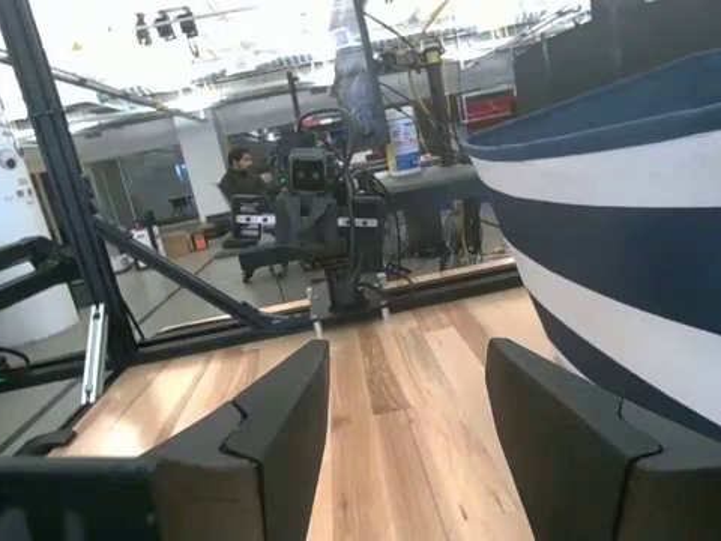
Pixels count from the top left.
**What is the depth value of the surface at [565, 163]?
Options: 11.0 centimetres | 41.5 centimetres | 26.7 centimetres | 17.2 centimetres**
26.7 centimetres

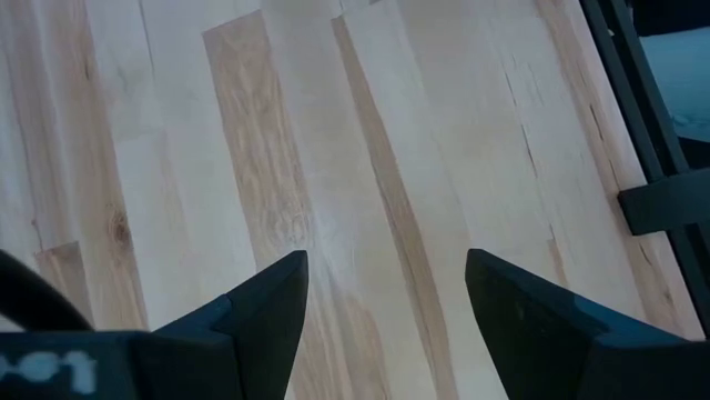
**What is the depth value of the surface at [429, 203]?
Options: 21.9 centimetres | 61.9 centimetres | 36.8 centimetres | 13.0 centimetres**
21.9 centimetres

